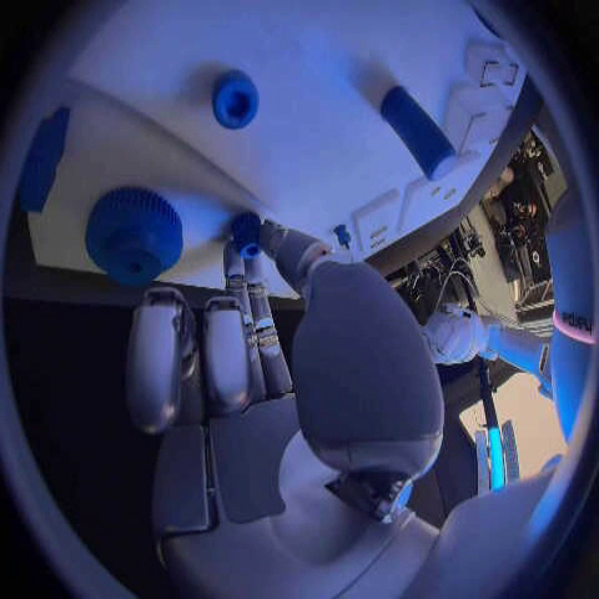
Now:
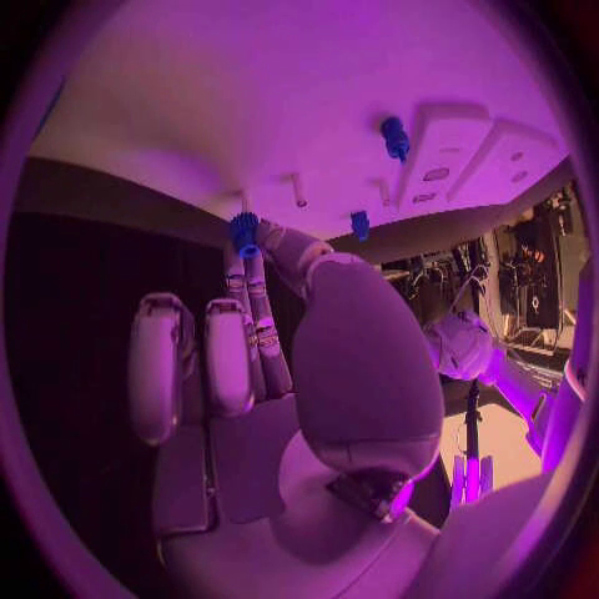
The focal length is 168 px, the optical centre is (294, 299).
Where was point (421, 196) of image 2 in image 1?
[376, 242]
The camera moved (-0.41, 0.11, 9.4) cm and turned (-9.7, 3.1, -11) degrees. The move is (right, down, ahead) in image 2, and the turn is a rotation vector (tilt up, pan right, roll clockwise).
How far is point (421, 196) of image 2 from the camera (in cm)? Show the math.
Same point in image 1: (376, 242)
Lens distortion: too large to triangulate
Depth ≈ 13.0 cm
